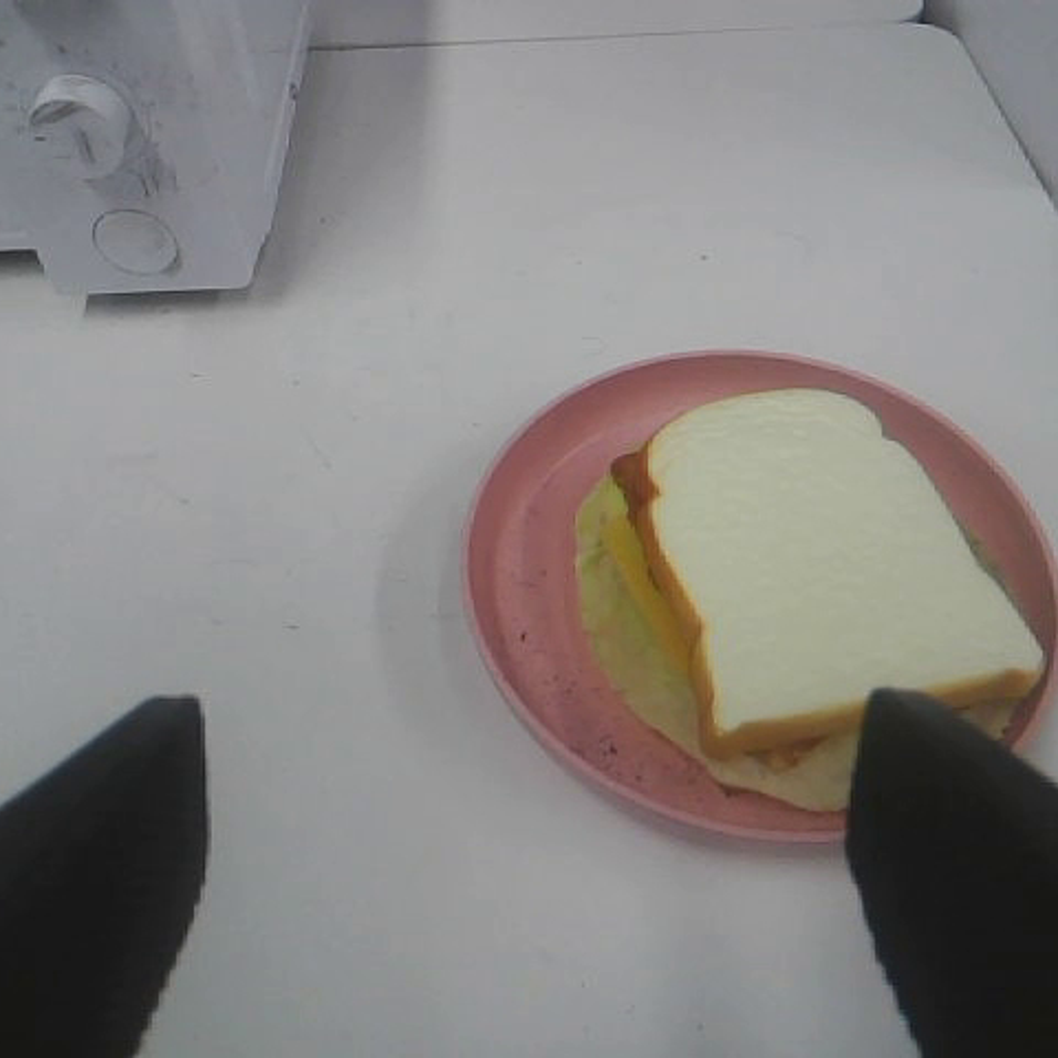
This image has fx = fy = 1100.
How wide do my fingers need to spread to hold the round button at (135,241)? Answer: around 3.7 centimeters
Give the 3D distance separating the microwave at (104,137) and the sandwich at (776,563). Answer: around 30.8 centimeters
